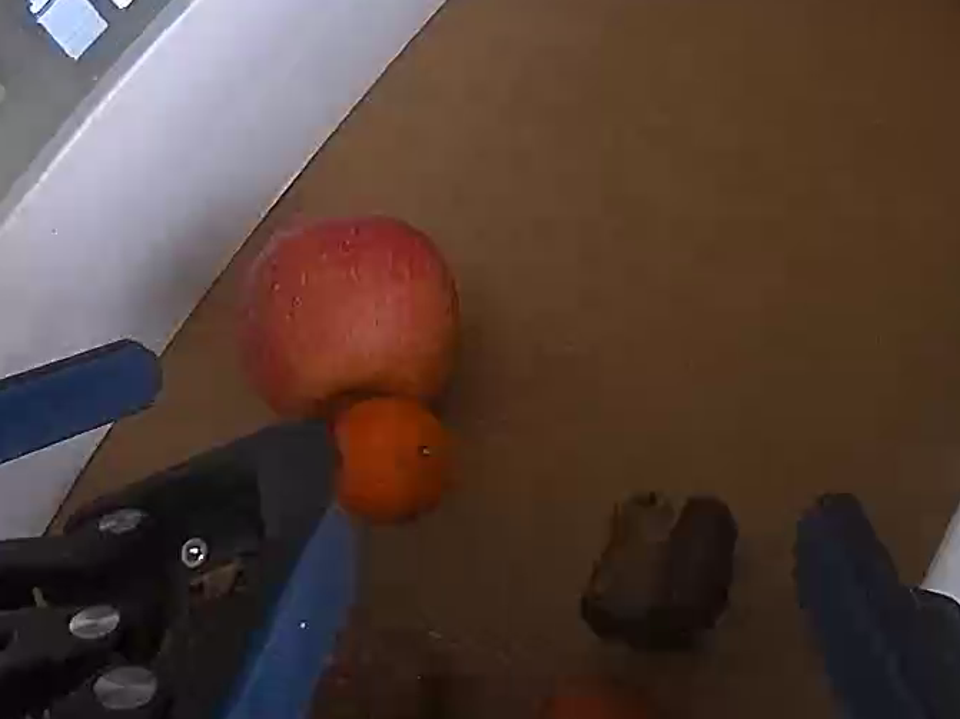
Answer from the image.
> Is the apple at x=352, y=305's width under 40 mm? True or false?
false
